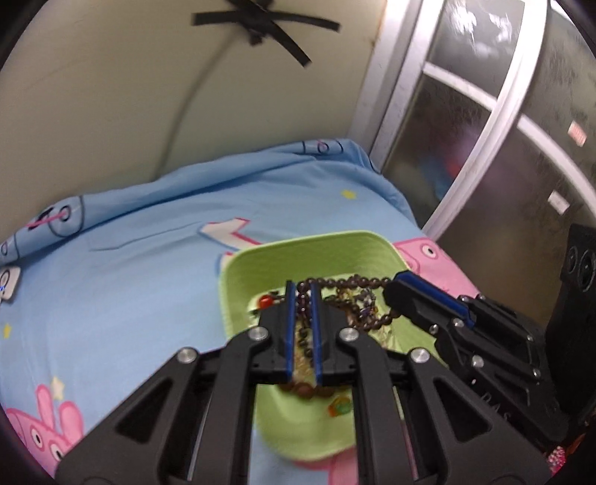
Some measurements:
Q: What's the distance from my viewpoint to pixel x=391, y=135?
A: 17.1 inches
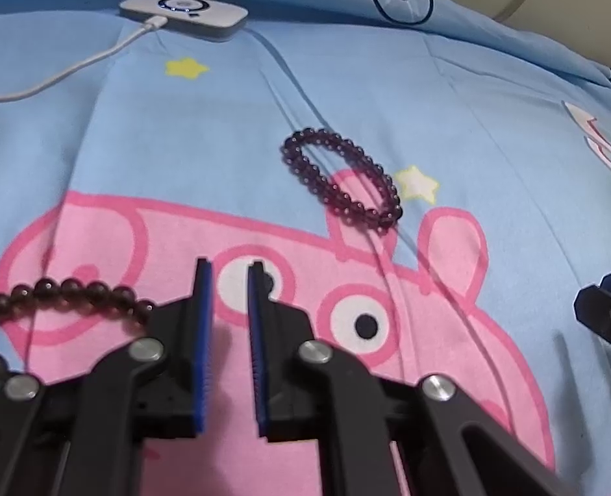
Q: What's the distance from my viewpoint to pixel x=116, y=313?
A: 5.0 inches
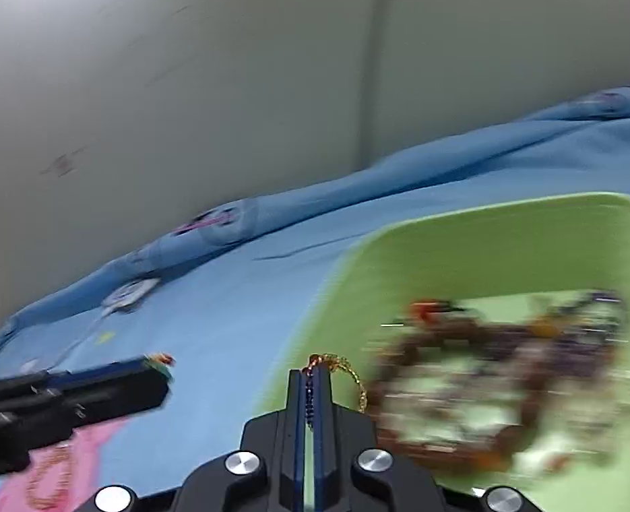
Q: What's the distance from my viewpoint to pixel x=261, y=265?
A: 16.5 inches
